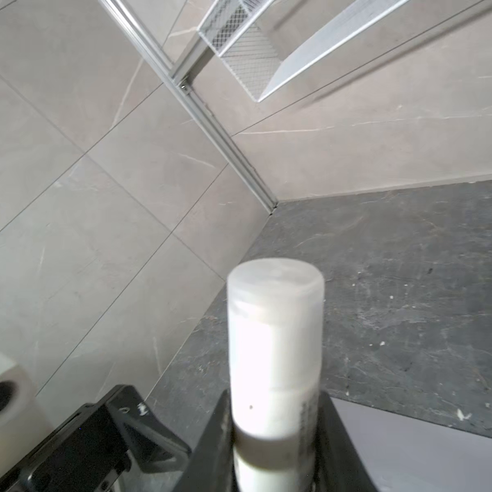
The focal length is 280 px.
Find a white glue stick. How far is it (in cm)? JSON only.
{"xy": [274, 288], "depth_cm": 6.5}
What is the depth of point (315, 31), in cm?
45.0
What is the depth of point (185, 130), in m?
0.765
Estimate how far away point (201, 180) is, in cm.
79.8
